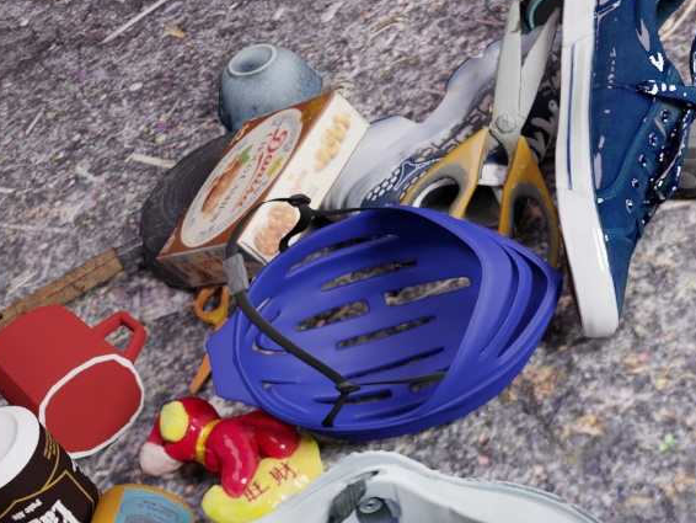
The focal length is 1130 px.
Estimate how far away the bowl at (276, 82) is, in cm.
109.6
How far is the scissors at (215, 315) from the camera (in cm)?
90.0
